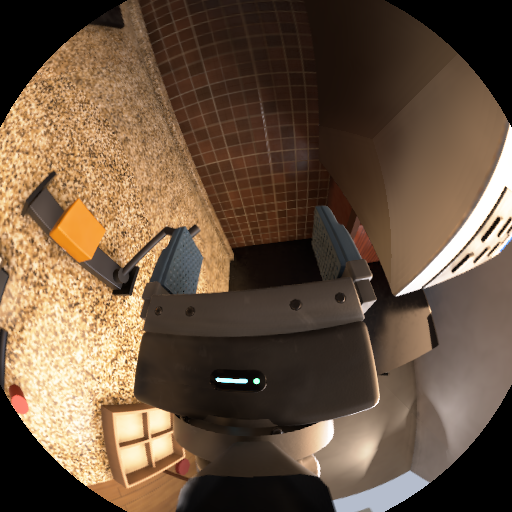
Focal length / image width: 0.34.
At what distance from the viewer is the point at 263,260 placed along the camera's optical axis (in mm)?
1130

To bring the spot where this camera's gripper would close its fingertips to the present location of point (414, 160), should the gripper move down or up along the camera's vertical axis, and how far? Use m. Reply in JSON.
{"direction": "up", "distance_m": 0.129}

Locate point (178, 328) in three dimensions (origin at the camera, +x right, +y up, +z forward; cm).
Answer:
(-3.2, -3.0, 6.2)

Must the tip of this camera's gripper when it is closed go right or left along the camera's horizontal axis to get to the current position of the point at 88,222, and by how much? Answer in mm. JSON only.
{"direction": "left", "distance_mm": 224}

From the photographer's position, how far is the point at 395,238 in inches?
9.96

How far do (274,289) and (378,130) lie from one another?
0.370 meters

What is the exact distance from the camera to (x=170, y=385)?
45mm

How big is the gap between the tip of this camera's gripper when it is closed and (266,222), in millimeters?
934

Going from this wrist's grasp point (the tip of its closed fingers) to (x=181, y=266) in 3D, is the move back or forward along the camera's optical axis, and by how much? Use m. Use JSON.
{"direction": "back", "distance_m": 0.020}

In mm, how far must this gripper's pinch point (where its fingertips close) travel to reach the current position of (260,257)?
1018

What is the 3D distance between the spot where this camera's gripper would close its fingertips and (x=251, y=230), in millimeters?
977

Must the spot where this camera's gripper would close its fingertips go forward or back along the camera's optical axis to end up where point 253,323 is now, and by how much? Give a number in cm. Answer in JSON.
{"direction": "back", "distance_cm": 7.1}

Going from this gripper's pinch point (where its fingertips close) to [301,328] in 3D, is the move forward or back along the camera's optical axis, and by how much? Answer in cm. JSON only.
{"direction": "back", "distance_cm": 7.5}

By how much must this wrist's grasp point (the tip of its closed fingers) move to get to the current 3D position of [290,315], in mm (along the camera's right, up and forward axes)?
(16, -38, -71)

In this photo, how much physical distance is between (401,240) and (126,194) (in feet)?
1.901

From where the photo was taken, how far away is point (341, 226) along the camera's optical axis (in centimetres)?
9.3

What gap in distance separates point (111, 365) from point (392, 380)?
2.647m

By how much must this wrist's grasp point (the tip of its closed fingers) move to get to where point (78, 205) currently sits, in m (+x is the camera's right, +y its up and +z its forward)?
(-0.229, 0.049, 0.002)

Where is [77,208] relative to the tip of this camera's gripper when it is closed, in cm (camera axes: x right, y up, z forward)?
(-22.9, 4.5, 0.1)

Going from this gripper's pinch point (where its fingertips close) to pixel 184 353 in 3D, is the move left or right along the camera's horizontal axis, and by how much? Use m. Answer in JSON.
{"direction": "left", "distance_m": 0.024}
